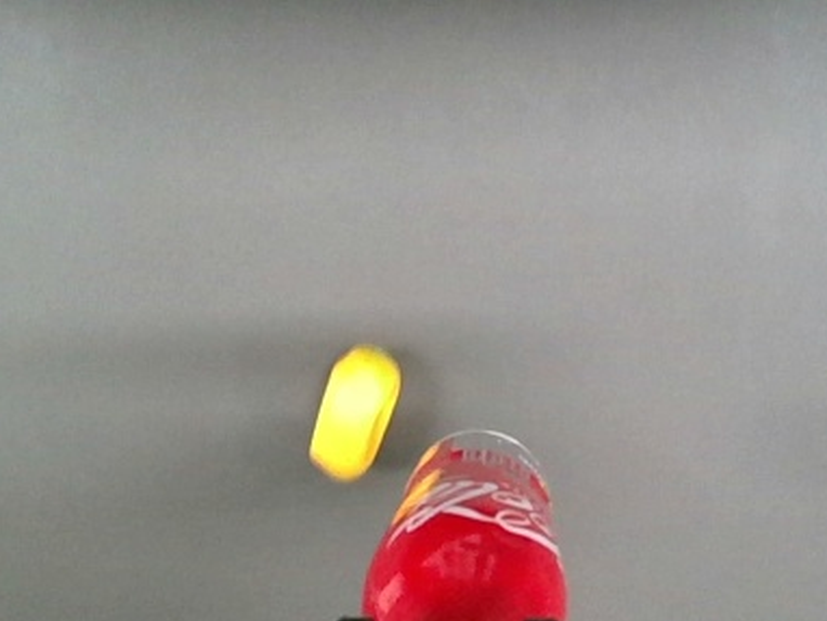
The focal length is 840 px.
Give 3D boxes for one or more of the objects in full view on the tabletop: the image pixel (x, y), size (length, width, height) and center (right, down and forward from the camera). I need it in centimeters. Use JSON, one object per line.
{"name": "yellow plastic object", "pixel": [362, 392], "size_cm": [7.9, 4.2, 4.3], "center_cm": [-3.5, 6.2, 52.1]}

